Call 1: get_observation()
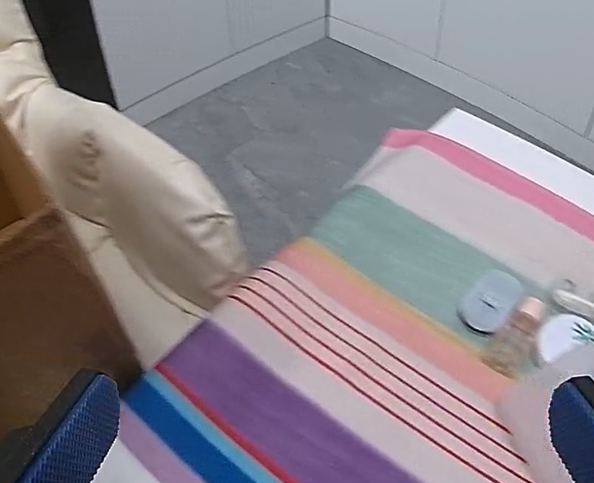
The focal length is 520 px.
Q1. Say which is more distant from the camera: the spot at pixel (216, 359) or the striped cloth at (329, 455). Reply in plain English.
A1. It would be the spot at pixel (216, 359).

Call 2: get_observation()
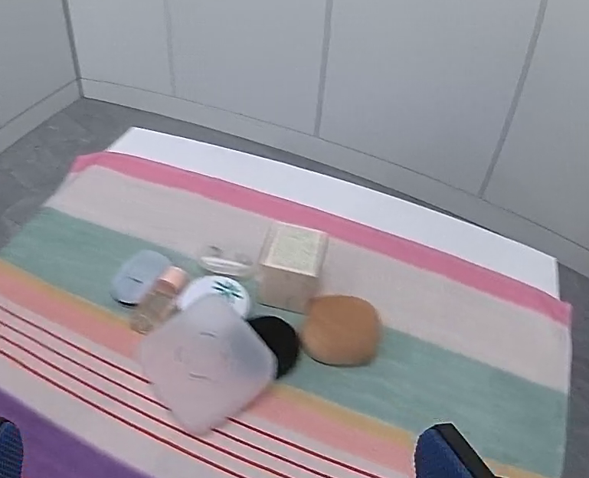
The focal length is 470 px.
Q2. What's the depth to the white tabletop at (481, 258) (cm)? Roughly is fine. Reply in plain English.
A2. The white tabletop at (481, 258) sits about 46 centimetres away.

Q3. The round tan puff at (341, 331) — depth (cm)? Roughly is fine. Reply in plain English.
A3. The round tan puff at (341, 331) sits about 36 centimetres away.

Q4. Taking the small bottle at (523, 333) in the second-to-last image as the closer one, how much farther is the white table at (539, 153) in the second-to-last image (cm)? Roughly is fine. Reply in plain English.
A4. Roughly 16 centimetres farther from the camera.

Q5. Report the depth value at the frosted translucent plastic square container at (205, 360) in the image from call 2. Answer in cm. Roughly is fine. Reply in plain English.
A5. Estimated at 31 centimetres.

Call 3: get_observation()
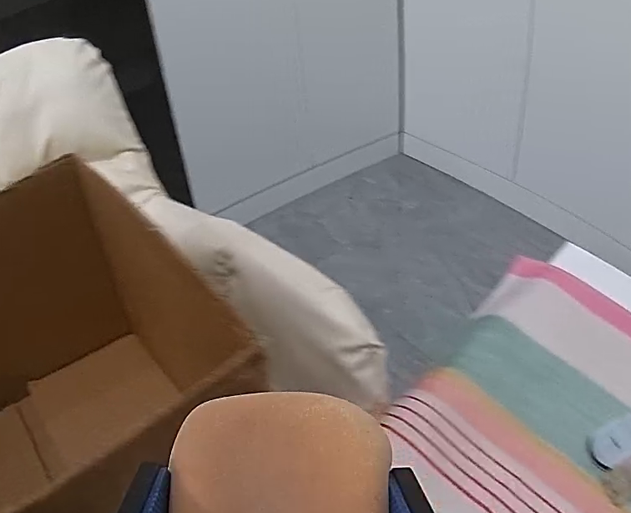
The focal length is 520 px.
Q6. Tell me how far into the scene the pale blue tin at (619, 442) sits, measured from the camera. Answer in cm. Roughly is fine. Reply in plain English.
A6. Roughly 33 centimetres.

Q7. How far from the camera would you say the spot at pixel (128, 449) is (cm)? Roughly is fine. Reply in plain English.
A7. It's 19 centimetres away.

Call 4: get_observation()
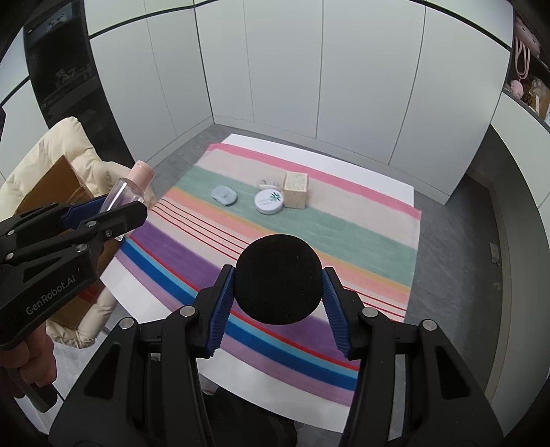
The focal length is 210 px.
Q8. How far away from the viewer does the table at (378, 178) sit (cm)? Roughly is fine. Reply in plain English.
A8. Roughly 46 centimetres from the viewpoint.

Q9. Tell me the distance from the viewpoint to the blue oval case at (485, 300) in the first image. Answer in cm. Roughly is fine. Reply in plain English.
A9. Looks like 37 centimetres.

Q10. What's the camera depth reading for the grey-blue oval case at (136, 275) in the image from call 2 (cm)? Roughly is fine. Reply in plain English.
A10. Maybe 39 centimetres.

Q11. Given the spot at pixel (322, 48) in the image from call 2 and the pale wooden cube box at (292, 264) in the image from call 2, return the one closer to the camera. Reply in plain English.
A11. Closer: the pale wooden cube box at (292, 264) in the image from call 2

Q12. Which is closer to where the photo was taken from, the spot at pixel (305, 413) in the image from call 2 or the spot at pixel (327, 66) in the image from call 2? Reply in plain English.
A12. The spot at pixel (305, 413) in the image from call 2 is nearer the lens.

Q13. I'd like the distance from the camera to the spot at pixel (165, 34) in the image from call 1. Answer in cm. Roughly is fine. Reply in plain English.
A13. The depth is 120 centimetres.

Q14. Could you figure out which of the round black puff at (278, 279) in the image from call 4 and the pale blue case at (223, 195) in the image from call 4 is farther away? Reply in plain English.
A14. The pale blue case.

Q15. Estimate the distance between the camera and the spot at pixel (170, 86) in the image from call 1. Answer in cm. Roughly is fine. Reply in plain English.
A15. It's 131 centimetres away.

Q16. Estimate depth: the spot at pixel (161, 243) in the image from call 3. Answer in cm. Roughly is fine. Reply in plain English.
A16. It's about 30 centimetres away.

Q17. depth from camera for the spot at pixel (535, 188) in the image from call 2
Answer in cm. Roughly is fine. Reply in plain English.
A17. 107 centimetres or so.

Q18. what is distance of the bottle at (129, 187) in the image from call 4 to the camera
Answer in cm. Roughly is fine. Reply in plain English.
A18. Its depth is about 13 centimetres.

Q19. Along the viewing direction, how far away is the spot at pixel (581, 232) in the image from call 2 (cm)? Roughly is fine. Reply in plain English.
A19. Around 107 centimetres.

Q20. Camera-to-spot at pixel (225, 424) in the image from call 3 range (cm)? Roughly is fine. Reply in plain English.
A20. Estimated at 12 centimetres.

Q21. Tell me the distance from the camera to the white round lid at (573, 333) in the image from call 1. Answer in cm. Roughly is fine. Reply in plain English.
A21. The depth is 34 centimetres.

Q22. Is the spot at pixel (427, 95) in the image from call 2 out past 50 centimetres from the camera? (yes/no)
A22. Yes

